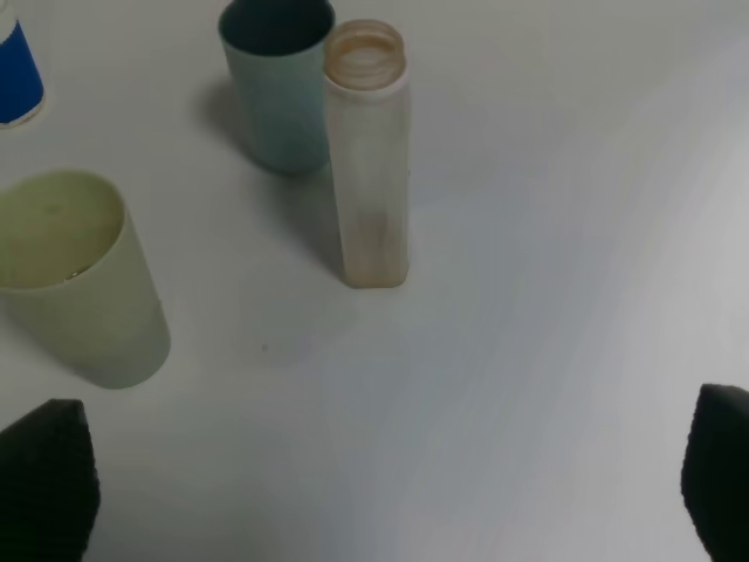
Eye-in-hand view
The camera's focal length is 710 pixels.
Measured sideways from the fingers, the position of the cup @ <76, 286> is 11.9 cm left.
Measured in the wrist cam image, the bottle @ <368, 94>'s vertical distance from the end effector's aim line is 3.0 cm up.
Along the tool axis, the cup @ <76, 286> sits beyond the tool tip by 17.2 cm.
